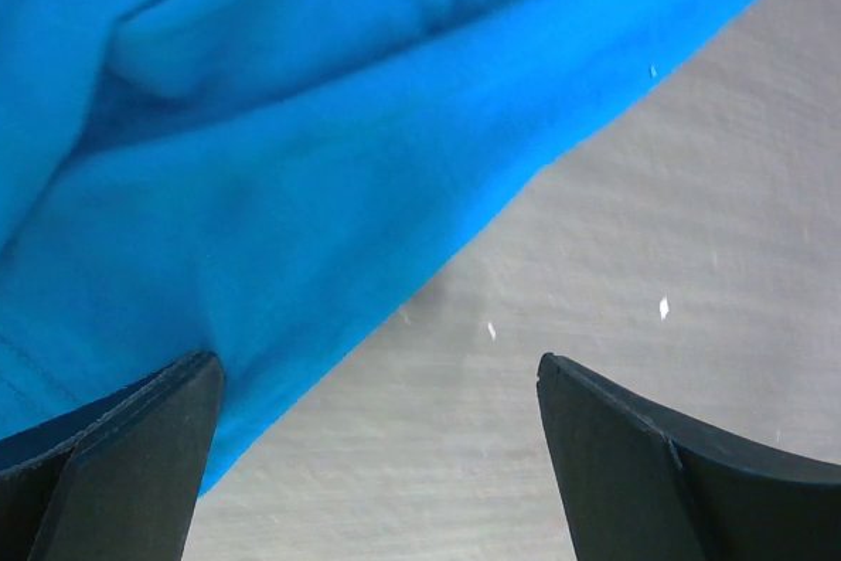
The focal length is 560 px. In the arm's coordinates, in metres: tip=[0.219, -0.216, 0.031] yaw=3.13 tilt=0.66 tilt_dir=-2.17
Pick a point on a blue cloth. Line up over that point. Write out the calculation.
Blue cloth: pixel (225, 157)
Spot straight below the gripper: (349, 343)
Gap right in the picture ≈ -0.033 m
Gap up in the picture ≈ 0.056 m
Picture right, in the arm's axes = (cos(yaw), sin(yaw)) = (cos(3.13), sin(3.13)) = (-1.000, 0.012)
Picture up, in the arm's axes = (-sin(yaw), cos(yaw)) = (-0.012, -1.000)
Move = gap right * picture right + gap up * picture up = -0.033 * (-1.000, 0.012) + 0.056 * (-0.012, -1.000) = (0.032, -0.056) m
New position = tip + move = (0.219, -0.216) + (0.032, -0.056) = (0.251, -0.272) m
Distance to move = sqrt(0.032^2 + (-0.056)^2) = 0.064 m
Lined up already (within 0.02 m)? 0.064 >= 0.02, so no
